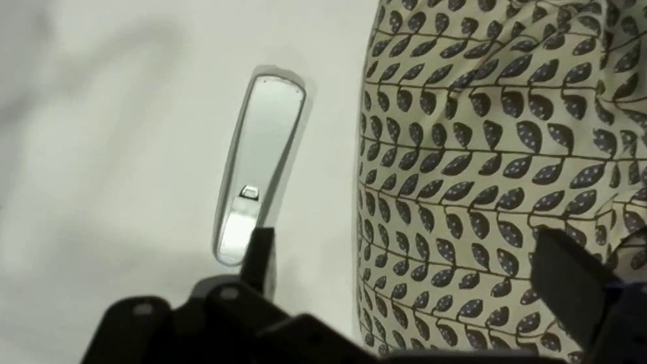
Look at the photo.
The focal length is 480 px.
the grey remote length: 18.0 centimeters.
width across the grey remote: 5.5 centimeters.
